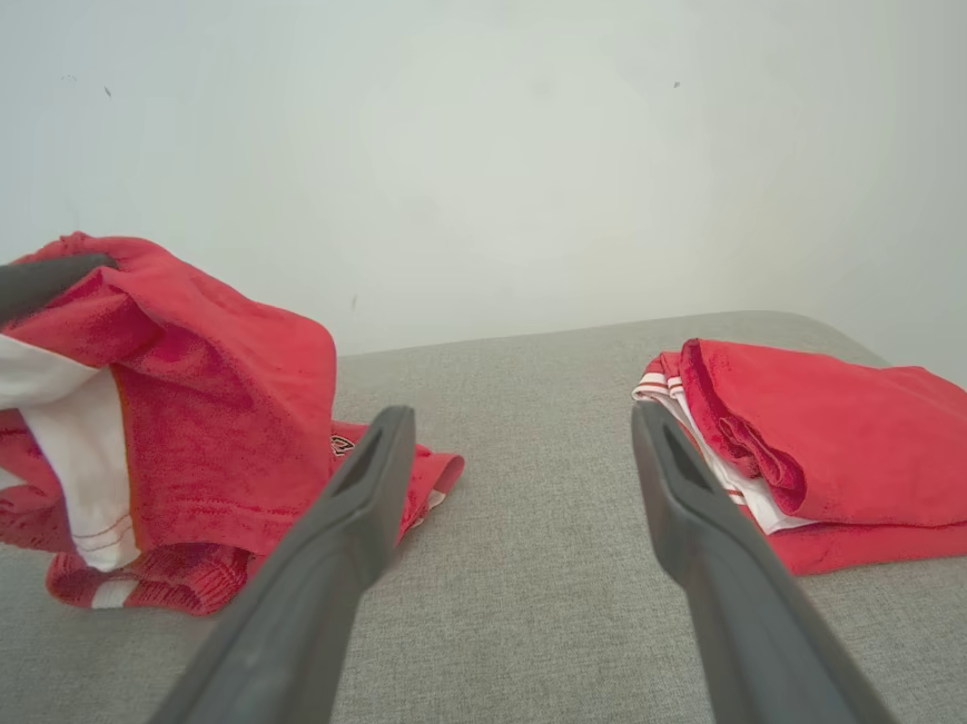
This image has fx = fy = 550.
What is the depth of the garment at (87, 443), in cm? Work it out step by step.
Real span: about 12.8 cm
Edge pixels: (2, 540), (227, 286)
Span in the image = sqrt((227 - 2)^2 + (540 - 286)^2) = 339 px
Depth = focal length * real span / span in the image = 550 * 12.8 / 339 = 20.8 cm
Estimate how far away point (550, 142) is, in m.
0.580
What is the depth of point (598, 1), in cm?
52.2
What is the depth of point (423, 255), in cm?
62.3
